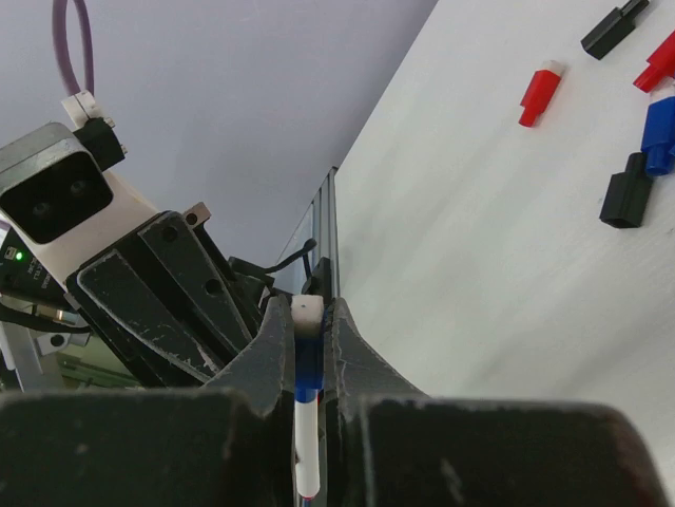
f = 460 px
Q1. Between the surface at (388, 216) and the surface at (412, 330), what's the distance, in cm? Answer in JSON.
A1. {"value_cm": 15.4}

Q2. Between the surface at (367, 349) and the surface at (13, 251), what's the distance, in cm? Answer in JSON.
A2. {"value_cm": 25.3}

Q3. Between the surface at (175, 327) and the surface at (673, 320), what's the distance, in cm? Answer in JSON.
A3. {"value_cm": 20.3}

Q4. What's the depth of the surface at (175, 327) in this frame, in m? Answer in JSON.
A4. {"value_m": 0.198}

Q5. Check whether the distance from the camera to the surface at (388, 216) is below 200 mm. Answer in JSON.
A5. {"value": false}

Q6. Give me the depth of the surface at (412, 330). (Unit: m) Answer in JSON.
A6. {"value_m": 0.350}

